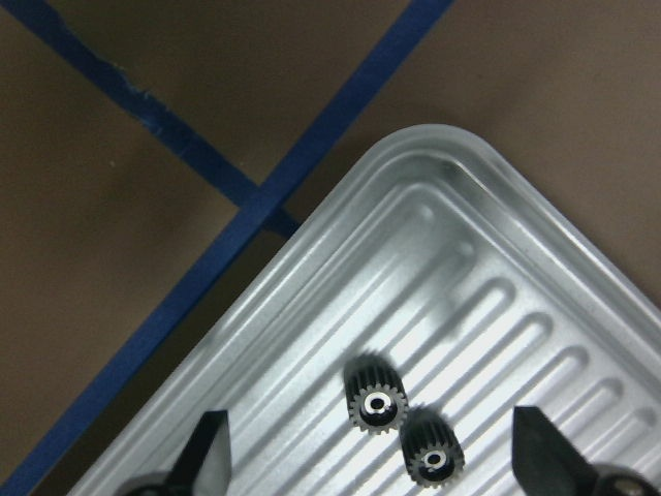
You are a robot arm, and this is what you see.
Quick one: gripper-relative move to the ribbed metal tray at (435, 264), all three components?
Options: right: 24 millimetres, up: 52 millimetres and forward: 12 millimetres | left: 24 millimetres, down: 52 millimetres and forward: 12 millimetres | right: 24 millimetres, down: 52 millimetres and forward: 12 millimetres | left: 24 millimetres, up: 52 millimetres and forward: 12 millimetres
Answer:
right: 24 millimetres, up: 52 millimetres and forward: 12 millimetres
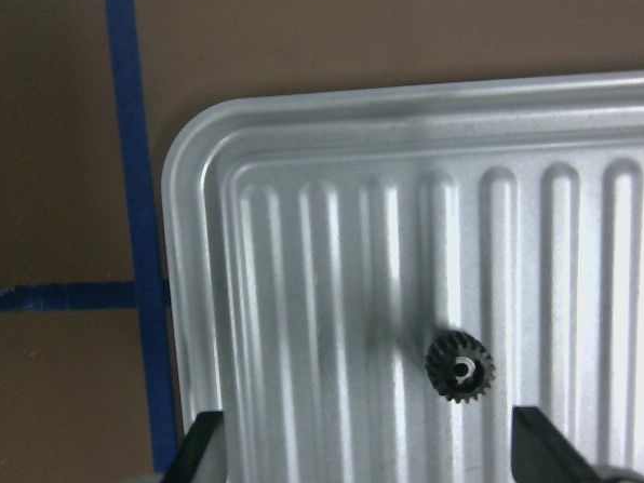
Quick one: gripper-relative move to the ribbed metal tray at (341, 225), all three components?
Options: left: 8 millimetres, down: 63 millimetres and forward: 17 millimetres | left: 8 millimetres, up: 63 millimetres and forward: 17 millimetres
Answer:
left: 8 millimetres, up: 63 millimetres and forward: 17 millimetres
